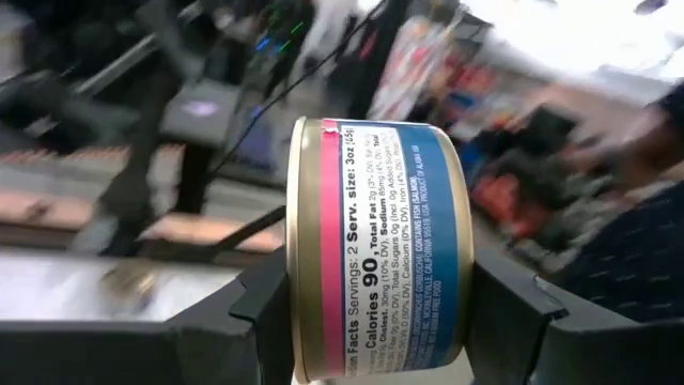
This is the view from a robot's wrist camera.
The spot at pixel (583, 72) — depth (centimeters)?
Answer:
371.9
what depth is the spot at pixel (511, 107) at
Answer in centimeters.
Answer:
395.4
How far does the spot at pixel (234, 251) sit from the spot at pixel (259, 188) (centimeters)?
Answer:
28.2
